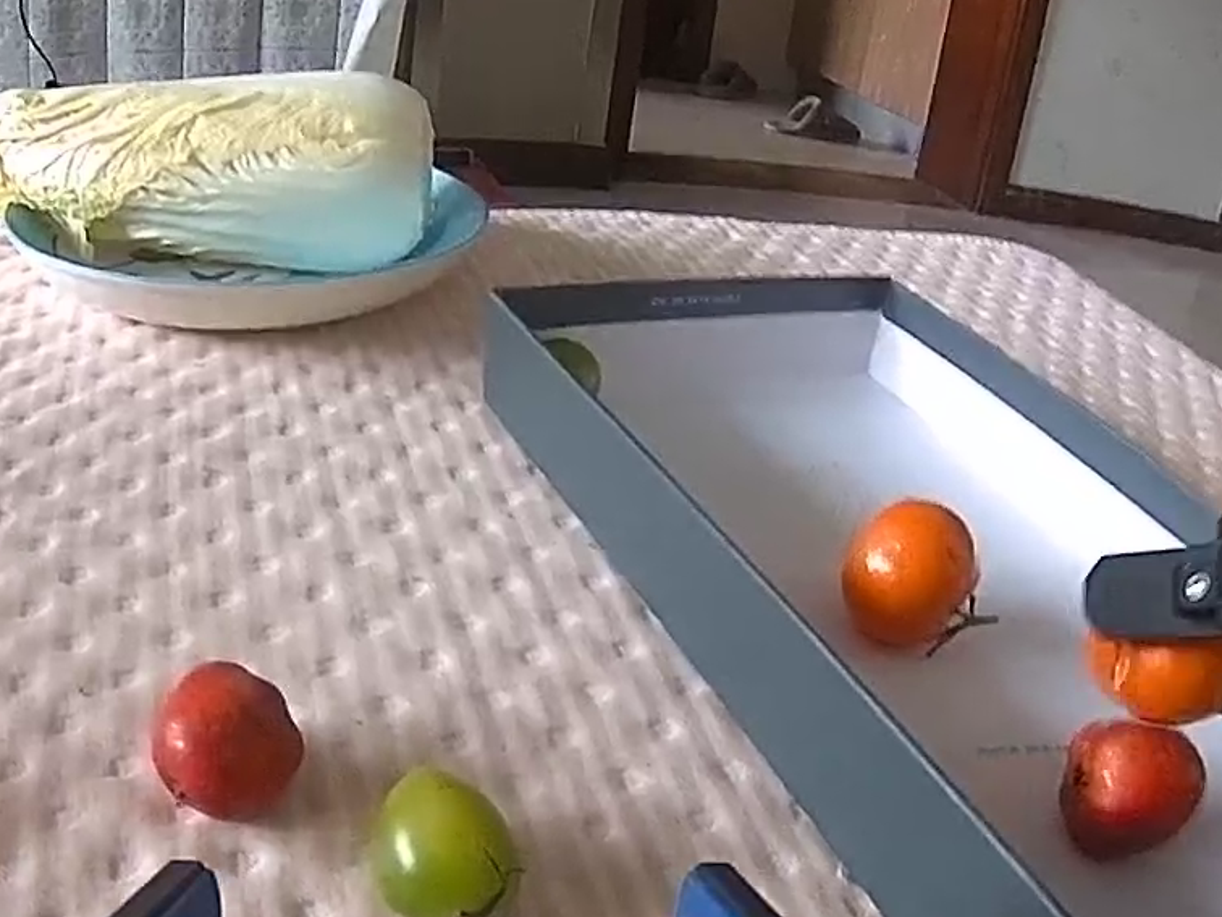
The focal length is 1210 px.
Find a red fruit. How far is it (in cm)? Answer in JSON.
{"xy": [225, 741], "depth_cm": 23.9}
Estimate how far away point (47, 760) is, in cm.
26.0
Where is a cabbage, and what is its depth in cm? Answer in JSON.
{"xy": [296, 172], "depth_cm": 44.7}
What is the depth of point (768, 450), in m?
0.40
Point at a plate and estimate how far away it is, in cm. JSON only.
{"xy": [180, 296], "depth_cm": 41.9}
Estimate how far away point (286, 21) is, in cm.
161.0
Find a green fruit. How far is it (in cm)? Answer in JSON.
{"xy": [440, 859], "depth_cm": 22.2}
